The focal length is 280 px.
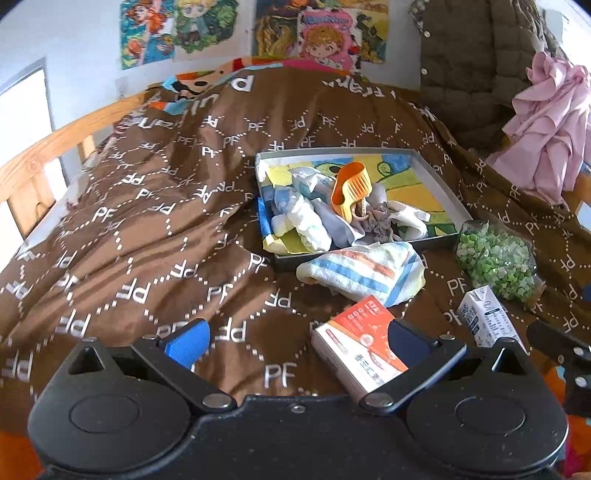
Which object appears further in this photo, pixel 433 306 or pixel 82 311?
pixel 433 306

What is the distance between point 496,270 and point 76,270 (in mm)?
501

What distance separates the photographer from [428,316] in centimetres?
30.9

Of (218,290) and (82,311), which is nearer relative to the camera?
(82,311)

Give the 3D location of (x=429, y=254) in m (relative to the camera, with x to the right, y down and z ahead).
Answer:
(0.199, -0.002, 0.394)

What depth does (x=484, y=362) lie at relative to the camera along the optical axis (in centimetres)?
6.9

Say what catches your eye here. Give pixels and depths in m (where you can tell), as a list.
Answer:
- wooden bed rail (48, 147)
- striped towel (364, 271): 0.311 m
- pink garment (546, 122)
- orange-and-white box (360, 350): 0.239 m
- shallow grey tray (439, 182): 0.489 m
- orange comb (351, 192): 0.392 m

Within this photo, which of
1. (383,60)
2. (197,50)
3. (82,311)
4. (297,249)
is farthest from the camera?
(383,60)

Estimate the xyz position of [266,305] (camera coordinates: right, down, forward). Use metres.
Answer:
(-0.038, 0.057, 0.316)

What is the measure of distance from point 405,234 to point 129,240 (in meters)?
0.379

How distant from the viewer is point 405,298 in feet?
1.042

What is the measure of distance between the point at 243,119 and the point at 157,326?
0.463 meters

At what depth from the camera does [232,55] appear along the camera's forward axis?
81.5cm

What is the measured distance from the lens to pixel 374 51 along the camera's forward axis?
834 millimetres

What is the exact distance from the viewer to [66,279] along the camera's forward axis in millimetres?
199

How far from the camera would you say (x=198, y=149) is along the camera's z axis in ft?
1.443

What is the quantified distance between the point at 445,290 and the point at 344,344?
0.196m

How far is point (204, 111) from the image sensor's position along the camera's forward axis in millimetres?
527
